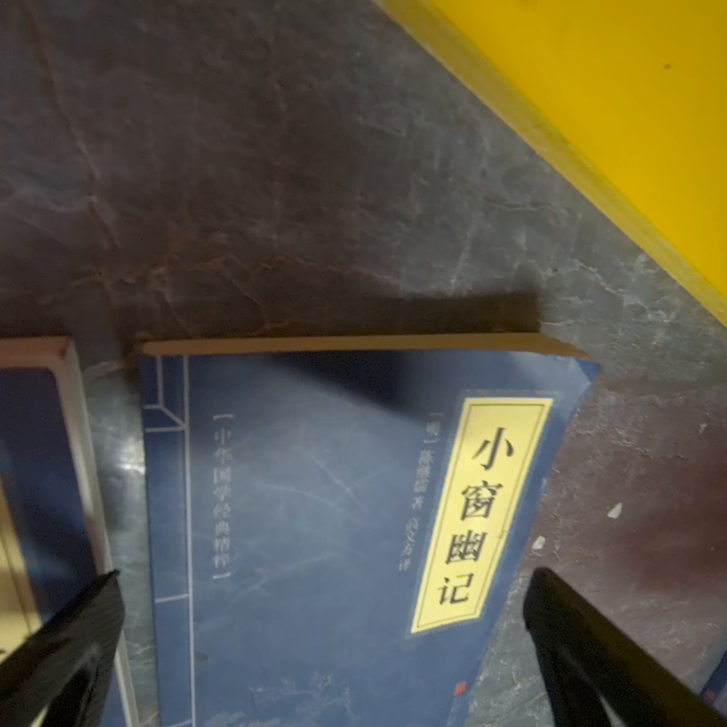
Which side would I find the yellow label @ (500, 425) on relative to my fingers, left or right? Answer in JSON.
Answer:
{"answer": "right"}
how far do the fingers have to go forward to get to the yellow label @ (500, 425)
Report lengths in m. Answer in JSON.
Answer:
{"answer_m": 0.04}
